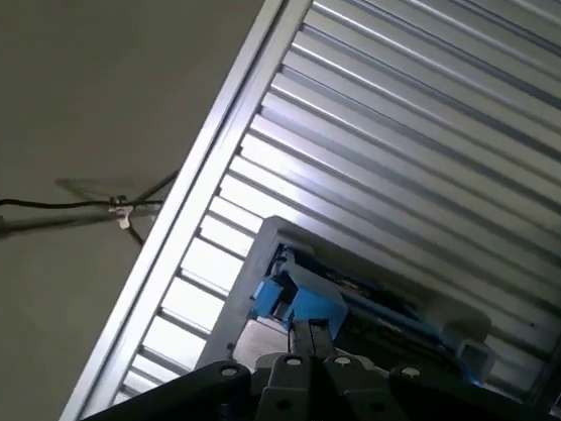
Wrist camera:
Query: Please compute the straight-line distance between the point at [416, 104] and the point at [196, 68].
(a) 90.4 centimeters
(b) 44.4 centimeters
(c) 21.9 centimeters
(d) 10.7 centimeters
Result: a
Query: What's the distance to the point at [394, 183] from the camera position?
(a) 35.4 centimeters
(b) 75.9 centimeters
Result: a
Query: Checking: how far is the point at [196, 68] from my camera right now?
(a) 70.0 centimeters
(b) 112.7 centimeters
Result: b
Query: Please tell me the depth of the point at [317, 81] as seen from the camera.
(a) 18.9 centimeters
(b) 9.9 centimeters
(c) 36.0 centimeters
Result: c
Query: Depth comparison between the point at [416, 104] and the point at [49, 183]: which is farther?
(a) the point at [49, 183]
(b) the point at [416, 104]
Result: a
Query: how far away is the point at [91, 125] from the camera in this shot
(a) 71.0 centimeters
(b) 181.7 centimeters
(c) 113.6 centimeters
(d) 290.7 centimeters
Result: c
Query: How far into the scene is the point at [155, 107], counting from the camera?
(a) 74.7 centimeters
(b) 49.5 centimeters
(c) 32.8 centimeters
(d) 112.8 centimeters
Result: d
